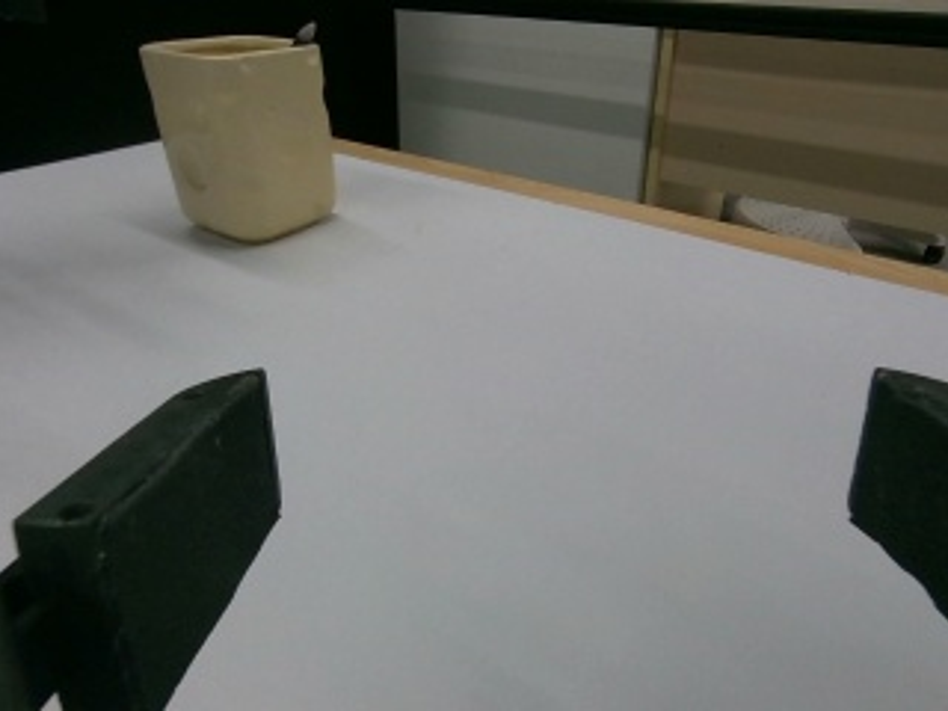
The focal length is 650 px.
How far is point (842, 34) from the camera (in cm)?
93.7
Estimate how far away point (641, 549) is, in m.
0.200
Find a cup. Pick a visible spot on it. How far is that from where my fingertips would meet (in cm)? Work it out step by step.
Where the fingertips would meet: pixel (559, 392), depth: about 11.2 cm
Cup: pixel (232, 84), depth: about 35.0 cm
Forward = object depth - fingertip depth = 35.0 - 11.2 = 23.8 cm
Right of the fingertips: about -16.0 cm
Down from the fingertips: about -15.5 cm
Total distance = sqrt(forward^2 + right^2 + down^2) = sqrt(23.8^2 + (-16.0)^2 + (-15.5)^2) = 32.6 cm
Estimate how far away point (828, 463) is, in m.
0.234
